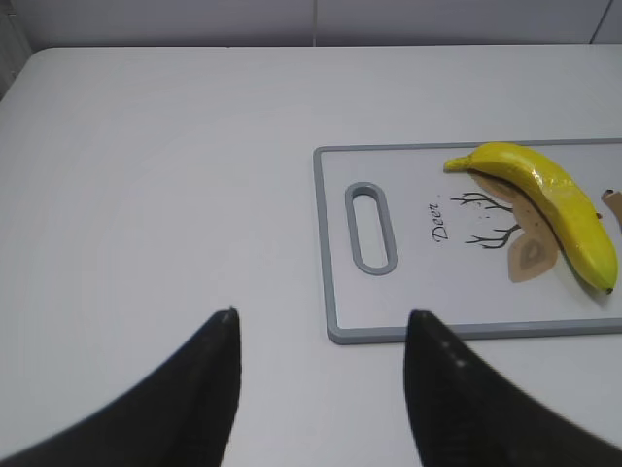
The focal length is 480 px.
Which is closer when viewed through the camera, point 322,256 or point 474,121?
point 322,256

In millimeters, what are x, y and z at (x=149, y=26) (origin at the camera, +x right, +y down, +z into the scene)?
(-231, -271, 677)

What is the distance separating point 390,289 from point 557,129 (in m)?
0.305

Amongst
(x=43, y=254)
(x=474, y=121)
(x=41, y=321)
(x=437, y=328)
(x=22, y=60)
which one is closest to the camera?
(x=437, y=328)

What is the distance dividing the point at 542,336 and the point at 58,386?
37.4cm

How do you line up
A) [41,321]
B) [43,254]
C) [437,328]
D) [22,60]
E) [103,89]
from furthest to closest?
1. [22,60]
2. [103,89]
3. [43,254]
4. [41,321]
5. [437,328]

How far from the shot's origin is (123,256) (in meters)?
0.435

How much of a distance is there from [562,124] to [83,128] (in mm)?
556

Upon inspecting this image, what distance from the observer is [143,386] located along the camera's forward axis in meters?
0.082

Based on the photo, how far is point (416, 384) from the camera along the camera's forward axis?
4.28 inches

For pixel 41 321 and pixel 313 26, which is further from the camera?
pixel 313 26

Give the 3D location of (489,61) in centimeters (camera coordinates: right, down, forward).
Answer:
(23.8, -21.2, 64.8)

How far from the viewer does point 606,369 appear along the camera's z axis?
365 millimetres

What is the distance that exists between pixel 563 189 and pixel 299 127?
28.3 cm

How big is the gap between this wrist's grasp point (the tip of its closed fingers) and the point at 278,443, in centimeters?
24.4

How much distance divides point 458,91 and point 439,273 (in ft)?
0.950

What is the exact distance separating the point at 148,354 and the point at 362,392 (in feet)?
0.547

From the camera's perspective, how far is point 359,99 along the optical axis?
23.39 inches

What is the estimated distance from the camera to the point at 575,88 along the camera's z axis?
60.7 centimetres

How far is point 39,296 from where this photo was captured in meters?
0.408

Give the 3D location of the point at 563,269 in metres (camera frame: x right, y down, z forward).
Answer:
(0.218, 0.043, 0.419)

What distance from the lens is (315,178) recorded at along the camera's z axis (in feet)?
1.634

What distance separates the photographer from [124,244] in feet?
1.459

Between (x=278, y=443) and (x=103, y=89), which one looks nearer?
(x=278, y=443)

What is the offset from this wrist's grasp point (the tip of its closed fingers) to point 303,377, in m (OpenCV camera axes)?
(-0.009, 0.087, 0.240)

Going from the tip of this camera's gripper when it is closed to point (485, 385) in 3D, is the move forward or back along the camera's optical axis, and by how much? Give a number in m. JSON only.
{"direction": "back", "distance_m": 0.037}

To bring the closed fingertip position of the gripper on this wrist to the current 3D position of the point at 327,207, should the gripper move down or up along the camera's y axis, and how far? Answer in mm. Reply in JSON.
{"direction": "up", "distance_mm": 44}
